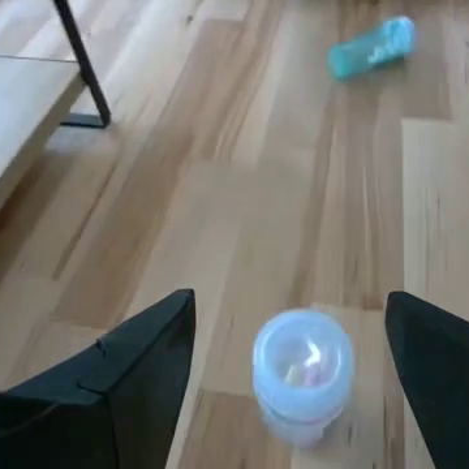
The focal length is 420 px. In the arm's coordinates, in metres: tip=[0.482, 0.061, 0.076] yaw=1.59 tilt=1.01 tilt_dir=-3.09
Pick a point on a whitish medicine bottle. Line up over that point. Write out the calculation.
Whitish medicine bottle: pixel (302, 371)
Where the gripper would land: (299, 355)
Offset right in the image ≈ 0.001 m
Offset up in the image ≈ -0.004 m
Image right, in the arm's axes = (cos(yaw), sin(yaw)) = (cos(1.59), sin(1.59)) = (-0.019, 1.000)
Image up, in the arm's axes = (-sin(yaw), cos(yaw)) = (-1.000, -0.019)
Move = offset right × image right + offset up × image up = 0.001 × (-0.019, 1.000) + (-0.004) × (-1.000, -0.019) = (0.004, 0.001) m
Goal = tip + move = (0.482, 0.061) + (0.004, 0.001) = (0.486, 0.062) m
Distance to move = √(0.004² + 0.001²) = 0.004 m
Lined up before the move (within 0.02 m)? 0.004 < 0.02, so yes
